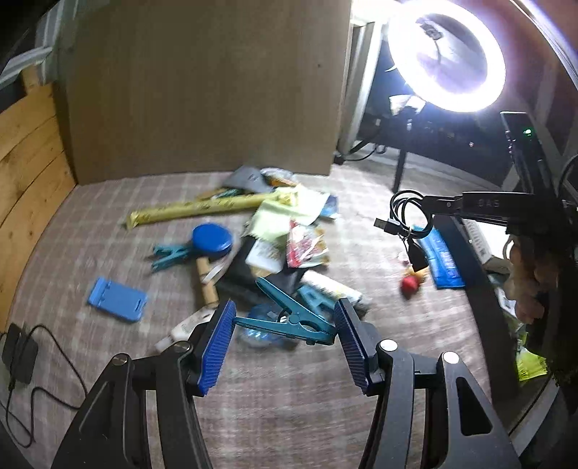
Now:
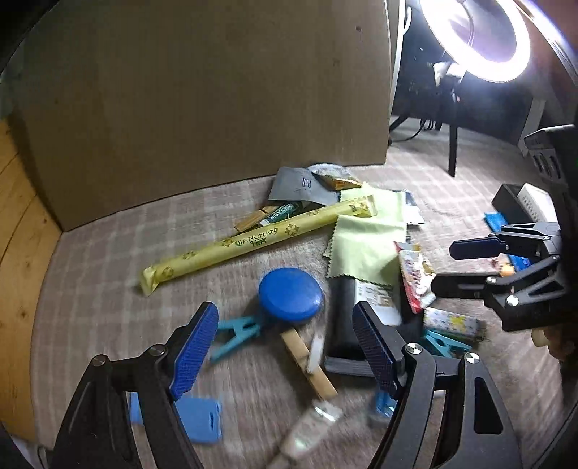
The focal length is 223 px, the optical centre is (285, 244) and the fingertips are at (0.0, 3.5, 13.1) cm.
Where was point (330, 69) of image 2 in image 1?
[292, 94]
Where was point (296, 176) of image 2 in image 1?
[248, 172]
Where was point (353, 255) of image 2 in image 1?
[262, 225]
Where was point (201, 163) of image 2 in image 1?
[188, 153]
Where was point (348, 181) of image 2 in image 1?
[283, 181]
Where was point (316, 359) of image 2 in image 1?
[211, 276]
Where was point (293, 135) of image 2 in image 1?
[257, 143]
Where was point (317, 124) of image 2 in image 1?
[274, 138]
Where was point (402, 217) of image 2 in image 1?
[317, 210]
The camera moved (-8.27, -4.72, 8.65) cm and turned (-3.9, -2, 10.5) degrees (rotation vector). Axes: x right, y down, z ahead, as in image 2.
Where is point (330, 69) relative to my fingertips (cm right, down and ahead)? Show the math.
In image 1: (292, 94)
Lens distortion: too large to triangulate
Depth by eye ≈ 20.2 cm
Right of the camera ≈ 5.4 cm
Down from the camera ≈ -21.1 cm
From the fingertips = (right, down, depth) - fingertips = (5.4, -21.1, 20.2) - (0.0, 3.5, 13.1) = (5.4, -24.6, 7.1) cm
Between the fingers? no
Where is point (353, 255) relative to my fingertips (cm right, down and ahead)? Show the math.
In image 1: (262, 225)
Lens distortion: small
Corrected for the turn = (262, 225) rotated by (3.9, 2, -10.5) degrees = (265, 214)
Parallax in x = 265 - 353 = -88 px
Pixels from centre = 265 - 285 = -20 px
Depth = (focal length · move right - pixels from centre · move ahead) / parallax = (223 · (-8.27) - (-20) · 8.65) / (-88) = (-1844.21 - (-173)) / (-88) = -1671.21 / (-88) = 19.0 cm
Right of the camera ≈ 6.0 cm
Down from the camera ≈ 1.0 cm
From the fingertips = (right, down, depth) - fingertips = (6.0, 1.0, 19.0) - (0.0, 3.5, 13.1) = (6.0, -2.5, 5.9) cm
Between the fingers? no
